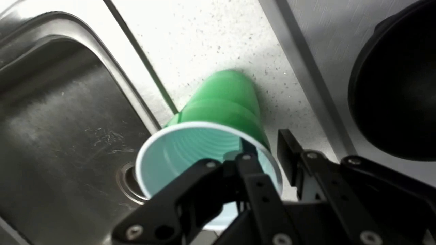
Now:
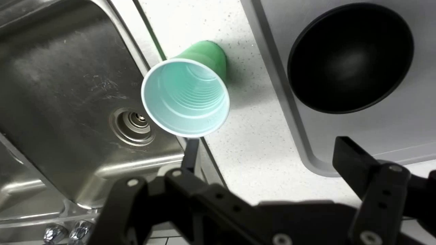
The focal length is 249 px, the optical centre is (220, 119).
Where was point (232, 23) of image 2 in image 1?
[255, 47]
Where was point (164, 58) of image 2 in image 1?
[169, 102]
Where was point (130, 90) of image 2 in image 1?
[137, 141]
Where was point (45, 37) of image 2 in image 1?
[41, 91]
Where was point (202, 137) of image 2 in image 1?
hidden
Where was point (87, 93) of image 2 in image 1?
[90, 148]
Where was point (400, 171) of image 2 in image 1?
on the gripper
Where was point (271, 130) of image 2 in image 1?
hidden
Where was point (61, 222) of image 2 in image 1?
out of view
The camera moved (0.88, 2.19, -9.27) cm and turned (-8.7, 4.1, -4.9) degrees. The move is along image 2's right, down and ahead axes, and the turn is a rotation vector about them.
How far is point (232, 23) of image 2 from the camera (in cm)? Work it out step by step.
Same point in image 1: (255, 47)
Lens distortion: small
Without the rotation = (255, 47) rotated by (8.7, -4.1, 4.9) degrees = (246, 7)
Shift in y = 7 - 23 = -16 px
Pixels from centre = 7 - 119 = -112 px
Depth = (focal length × move down - pixels from centre × move ahead) / shift = (249 × 2.19 - (-112) × (-9.27)) / (-16) = (545.31 - 1038.24) / (-16) = -492.93 / (-16) = 30.8 cm
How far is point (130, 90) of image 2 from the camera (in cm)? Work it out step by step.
Same point in image 1: (137, 141)
Lens distortion: small
Without the rotation = (137, 141) rotated by (8.7, -4.1, 4.9) degrees = (117, 95)
Shift in x = 117 - 130 = -13 px
Pixels from centre = 117 - 220 = -103 px
Depth = (focal length × move right - pixels from centre × move ahead) / shift = (249 × 0.88 - (-103) × (-9.27)) / (-13) = (219.12 - 954.81) / (-13) = -735.69 / (-13) = 56.6 cm
